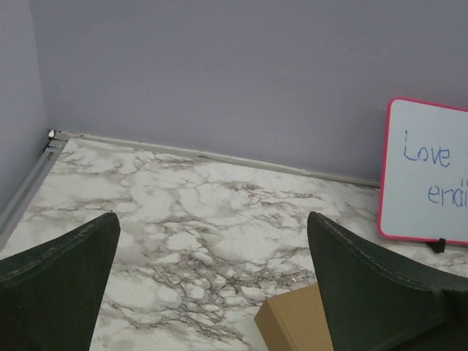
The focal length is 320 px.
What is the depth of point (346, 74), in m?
0.672
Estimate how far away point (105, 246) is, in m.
0.132
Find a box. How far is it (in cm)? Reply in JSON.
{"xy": [289, 318], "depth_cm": 41.7}
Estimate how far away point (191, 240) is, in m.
0.556
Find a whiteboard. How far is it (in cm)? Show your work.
Location: (458, 191)
Edges: (454, 242), (465, 110)
Size in pixels = √((465 − 454)² + (242 − 110)²) = 132 px
True size ≈ 29.4 cm
Depth = focal length × true size ÷ size in pixels = 320 × 29.4 ÷ 132 = 71.3 cm
